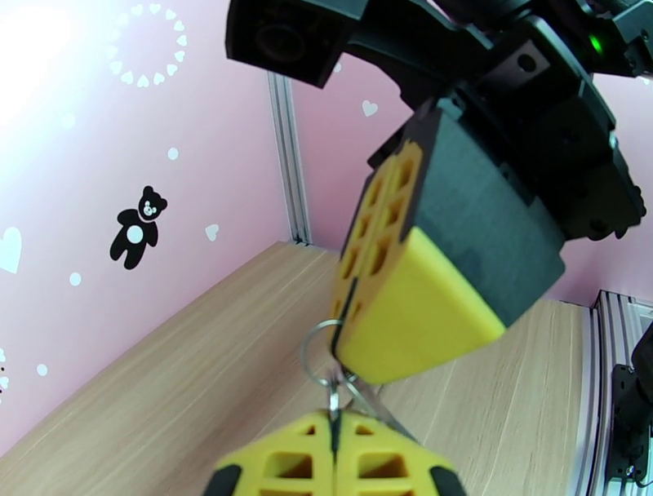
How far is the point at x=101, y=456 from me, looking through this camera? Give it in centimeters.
The distance between the camera and the point at x=101, y=456 comes out to 31.9 cm.

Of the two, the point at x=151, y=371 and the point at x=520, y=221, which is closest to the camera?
Between the point at x=151, y=371 and the point at x=520, y=221, the lens is nearest to the point at x=520, y=221.

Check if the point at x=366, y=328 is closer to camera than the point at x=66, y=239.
yes

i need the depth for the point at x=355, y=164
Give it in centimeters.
Looking through the camera, the point at x=355, y=164 is about 73.4 cm away.

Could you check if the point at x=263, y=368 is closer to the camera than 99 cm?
yes

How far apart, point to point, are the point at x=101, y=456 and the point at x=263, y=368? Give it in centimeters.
The distance of the point at x=101, y=456 from the point at x=263, y=368 is about 29.4 cm.

